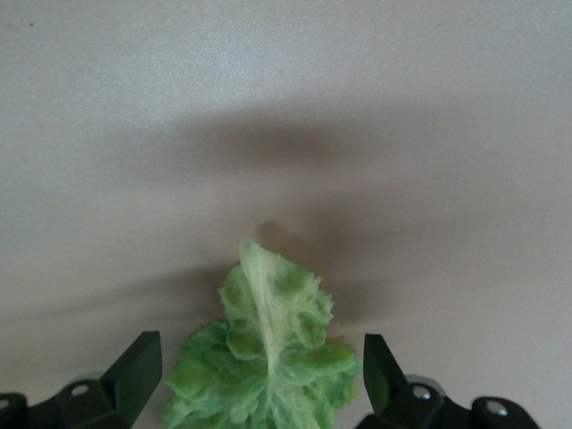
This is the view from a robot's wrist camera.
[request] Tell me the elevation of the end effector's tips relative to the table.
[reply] 39 mm.
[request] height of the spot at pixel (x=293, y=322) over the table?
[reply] 17 mm.
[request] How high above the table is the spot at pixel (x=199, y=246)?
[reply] 0 mm.
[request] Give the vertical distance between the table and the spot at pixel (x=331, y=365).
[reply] 18 mm.
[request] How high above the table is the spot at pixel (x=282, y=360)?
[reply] 19 mm.
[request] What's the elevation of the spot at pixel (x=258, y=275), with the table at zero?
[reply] 31 mm.
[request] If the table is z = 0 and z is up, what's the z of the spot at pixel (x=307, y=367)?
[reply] 18 mm.
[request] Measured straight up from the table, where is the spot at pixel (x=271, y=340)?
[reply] 23 mm.
